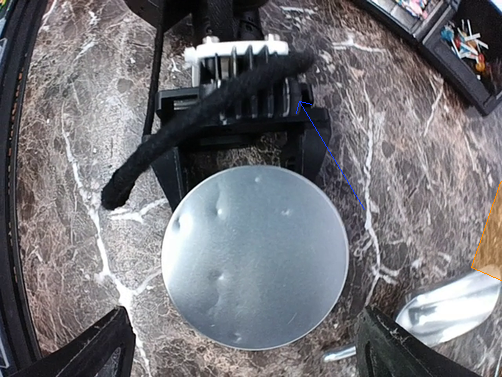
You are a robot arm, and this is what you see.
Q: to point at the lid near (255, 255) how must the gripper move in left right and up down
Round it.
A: right: 0 centimeters and up: 1 centimeter
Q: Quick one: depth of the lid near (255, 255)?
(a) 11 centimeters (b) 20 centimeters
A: a
